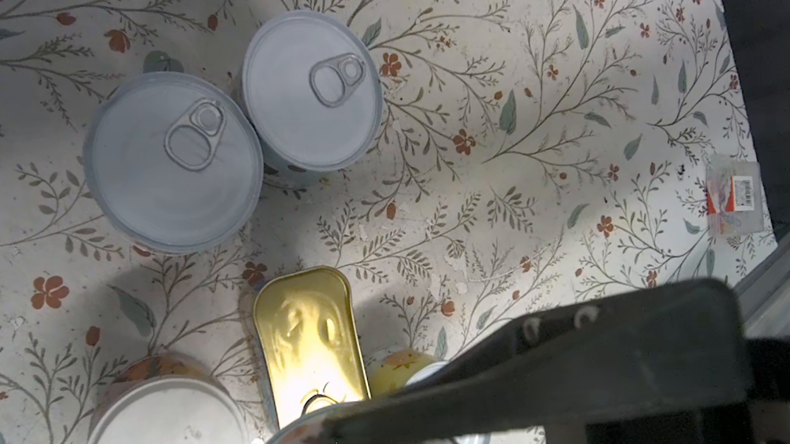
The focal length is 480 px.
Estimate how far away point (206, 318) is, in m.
0.277
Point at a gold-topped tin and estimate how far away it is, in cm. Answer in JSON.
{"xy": [301, 311], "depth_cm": 25.2}
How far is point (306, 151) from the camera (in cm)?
23.9
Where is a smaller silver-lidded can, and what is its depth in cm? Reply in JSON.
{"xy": [310, 79], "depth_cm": 24.0}
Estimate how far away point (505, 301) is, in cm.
37.5
